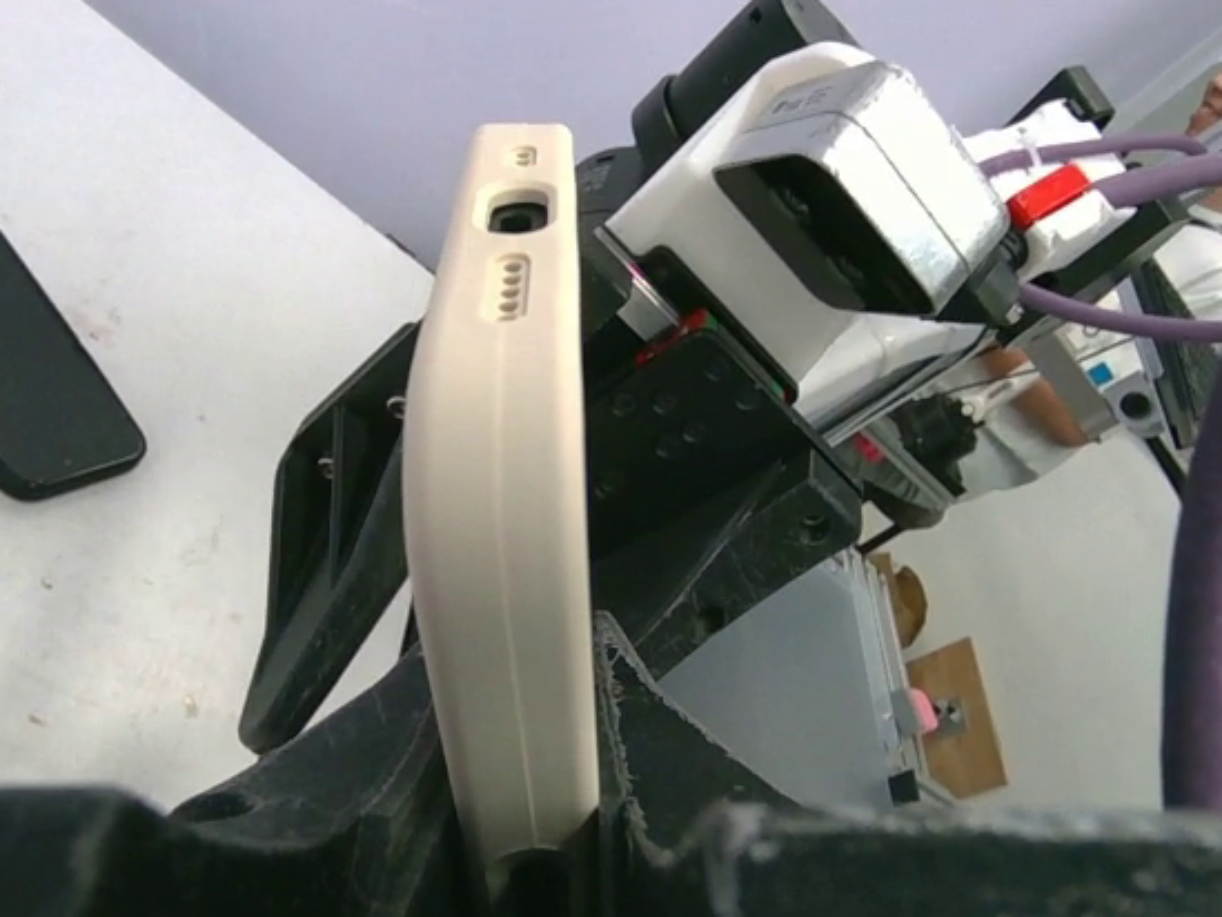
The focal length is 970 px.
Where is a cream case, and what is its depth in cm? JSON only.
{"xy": [499, 484], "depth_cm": 6.6}
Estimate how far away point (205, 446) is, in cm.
51.3
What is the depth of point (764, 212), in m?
0.187
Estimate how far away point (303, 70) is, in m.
0.697
